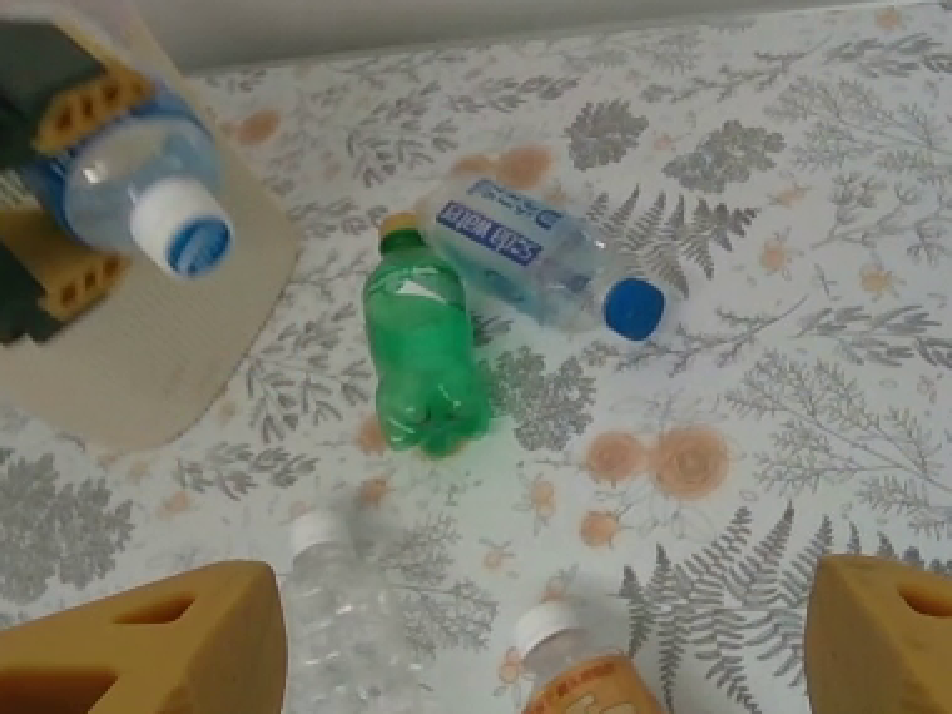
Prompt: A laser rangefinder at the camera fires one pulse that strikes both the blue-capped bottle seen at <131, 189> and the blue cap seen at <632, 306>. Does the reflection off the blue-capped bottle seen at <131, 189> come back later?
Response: no

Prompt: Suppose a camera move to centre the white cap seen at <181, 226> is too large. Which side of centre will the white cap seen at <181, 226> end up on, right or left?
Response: right

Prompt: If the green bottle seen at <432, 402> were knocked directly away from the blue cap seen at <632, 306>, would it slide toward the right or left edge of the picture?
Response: left

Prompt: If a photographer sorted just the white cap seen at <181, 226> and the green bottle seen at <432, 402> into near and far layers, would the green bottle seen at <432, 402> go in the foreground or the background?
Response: the background

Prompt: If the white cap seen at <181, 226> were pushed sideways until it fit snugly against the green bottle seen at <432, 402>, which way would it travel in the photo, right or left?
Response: right

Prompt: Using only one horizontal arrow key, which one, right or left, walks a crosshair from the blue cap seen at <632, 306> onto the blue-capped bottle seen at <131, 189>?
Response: left

